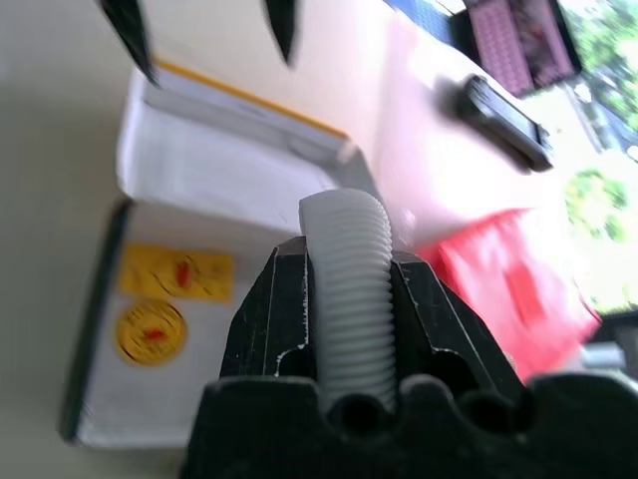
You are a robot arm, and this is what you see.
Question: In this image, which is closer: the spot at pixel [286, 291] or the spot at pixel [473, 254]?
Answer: The spot at pixel [286, 291]

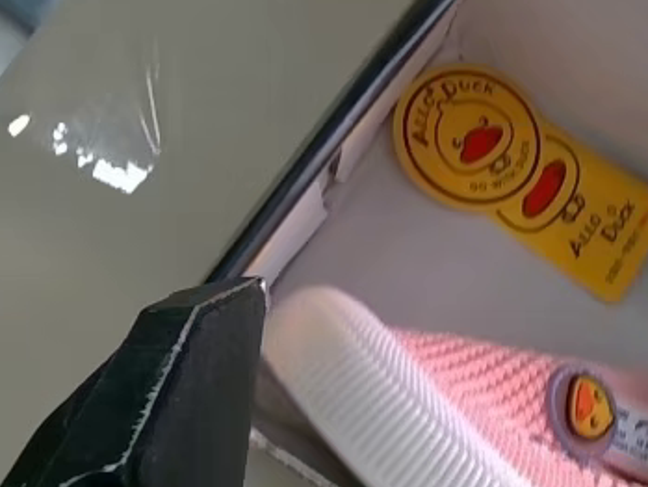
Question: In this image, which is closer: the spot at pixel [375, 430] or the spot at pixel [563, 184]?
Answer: The spot at pixel [375, 430]

